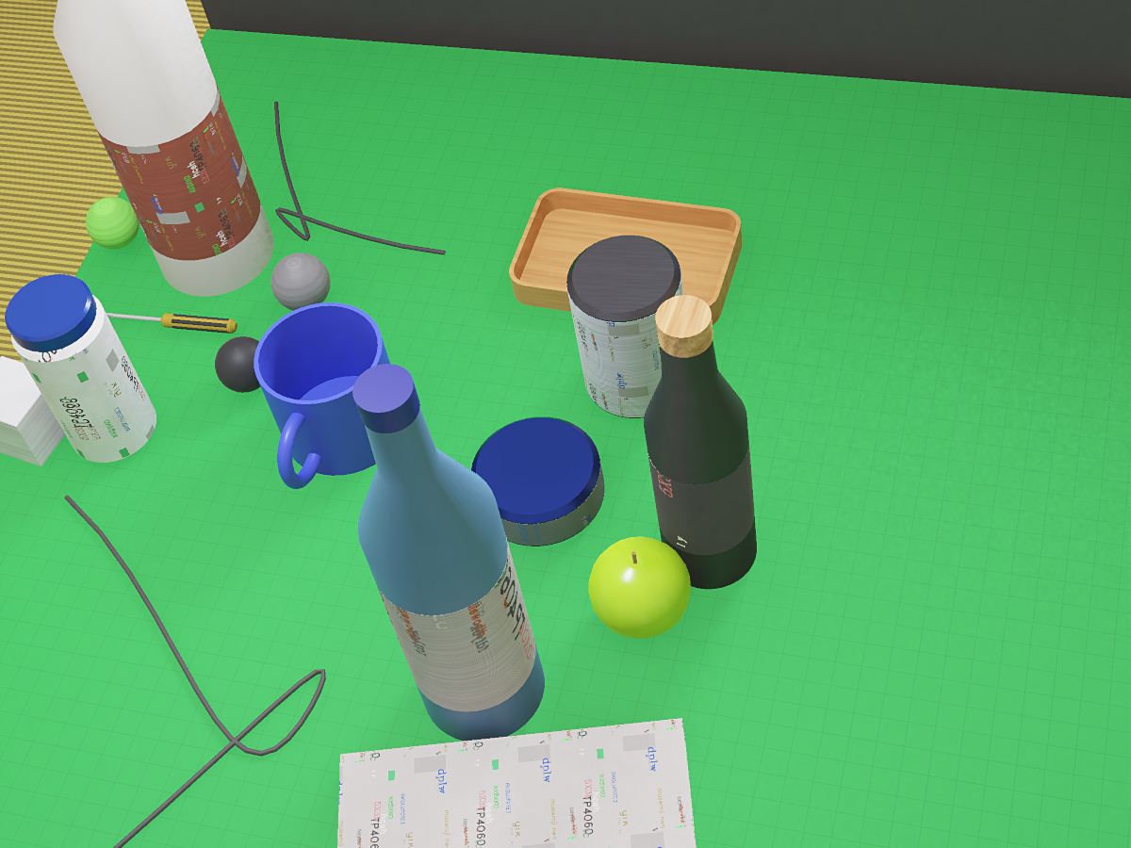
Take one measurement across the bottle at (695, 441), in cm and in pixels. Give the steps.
Physical size ≈ 5.8 cm
Opposite edges: (647, 446), (748, 437)
Apparent size = sqrt((748 - 647)^2 + (446 - 437)^2) = 101 px
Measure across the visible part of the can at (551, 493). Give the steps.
Physical size ≈ 8.7 cm
Opposite edges: (514, 421), (573, 535)
Apparent size = sqrt((573 - 514)^2 + (535 - 421)^2) = 128 px
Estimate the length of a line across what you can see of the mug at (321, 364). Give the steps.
Physical size ≈ 11.6 cm
Opposite edges: (308, 305), (347, 473)
Apparent size = sqrt((347 - 308)^2 + (473 - 305)^2) = 172 px
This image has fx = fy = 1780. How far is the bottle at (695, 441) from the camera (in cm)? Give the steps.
Distance = focal length * physical size / apparent size = 1780 * 5.8 / 101 = 102.2 cm
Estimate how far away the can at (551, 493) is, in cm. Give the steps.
Distance = focal length * physical size / apparent size = 1780 * 8.7 / 128 = 121.0 cm
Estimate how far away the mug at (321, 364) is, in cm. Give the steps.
Distance = focal length * physical size / apparent size = 1780 * 11.6 / 172 = 120.0 cm
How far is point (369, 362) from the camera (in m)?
1.240
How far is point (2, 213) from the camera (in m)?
2.305
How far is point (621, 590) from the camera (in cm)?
106.9
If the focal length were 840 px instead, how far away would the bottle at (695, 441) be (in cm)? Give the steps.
Distance = focal length * physical size / apparent size = 840 * 5.8 / 101 = 48.2 cm
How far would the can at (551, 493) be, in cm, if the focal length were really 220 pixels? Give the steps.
Distance = focal length * physical size / apparent size = 220 * 8.7 / 128 = 15.0 cm
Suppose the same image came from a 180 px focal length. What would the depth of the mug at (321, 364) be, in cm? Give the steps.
Distance = focal length * physical size / apparent size = 180 * 11.6 / 172 = 12.1 cm
